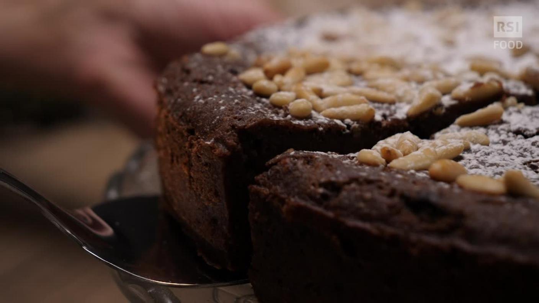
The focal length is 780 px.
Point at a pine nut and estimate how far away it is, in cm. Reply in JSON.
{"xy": [467, 137], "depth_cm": 20.9}
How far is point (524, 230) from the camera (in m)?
0.161
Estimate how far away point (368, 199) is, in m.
0.174
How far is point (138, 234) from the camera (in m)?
0.231
